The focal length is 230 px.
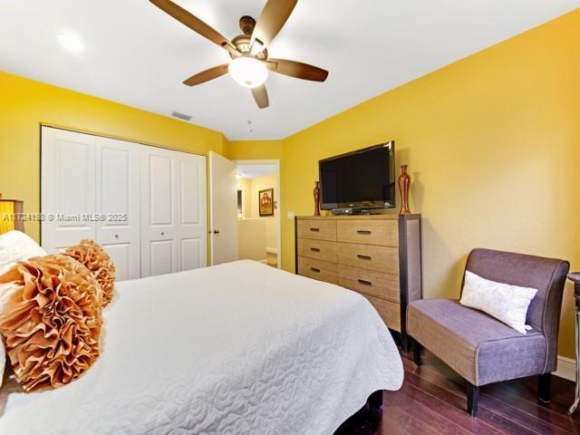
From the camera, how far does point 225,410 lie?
681mm

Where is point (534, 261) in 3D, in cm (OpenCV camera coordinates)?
(161, 29, 148)

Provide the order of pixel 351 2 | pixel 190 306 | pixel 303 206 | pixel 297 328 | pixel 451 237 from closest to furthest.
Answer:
pixel 297 328
pixel 190 306
pixel 351 2
pixel 451 237
pixel 303 206

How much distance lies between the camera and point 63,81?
2197 millimetres

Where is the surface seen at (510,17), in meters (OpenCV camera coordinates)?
(1.50, -1.36, 1.53)

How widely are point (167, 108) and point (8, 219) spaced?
192 cm

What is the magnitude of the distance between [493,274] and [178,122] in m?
3.76

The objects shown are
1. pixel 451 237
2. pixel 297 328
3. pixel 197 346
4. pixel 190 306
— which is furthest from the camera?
pixel 451 237

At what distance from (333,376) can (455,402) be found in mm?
1011

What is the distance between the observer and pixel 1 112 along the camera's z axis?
2047mm

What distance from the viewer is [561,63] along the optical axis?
1.55m

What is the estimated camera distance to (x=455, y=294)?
2.01 meters

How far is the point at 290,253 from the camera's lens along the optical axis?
380 centimetres

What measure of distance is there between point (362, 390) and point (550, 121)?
7.13 feet

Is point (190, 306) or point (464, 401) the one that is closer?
point (190, 306)

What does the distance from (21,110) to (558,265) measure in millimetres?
4433

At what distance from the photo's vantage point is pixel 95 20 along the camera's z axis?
1512mm

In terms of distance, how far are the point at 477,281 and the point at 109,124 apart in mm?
3880

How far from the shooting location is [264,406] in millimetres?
773

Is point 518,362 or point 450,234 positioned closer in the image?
point 518,362

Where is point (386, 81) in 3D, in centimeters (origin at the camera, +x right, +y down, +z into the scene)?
(97, -137, 226)

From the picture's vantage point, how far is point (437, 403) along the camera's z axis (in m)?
1.40

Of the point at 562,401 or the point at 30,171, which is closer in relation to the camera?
the point at 562,401
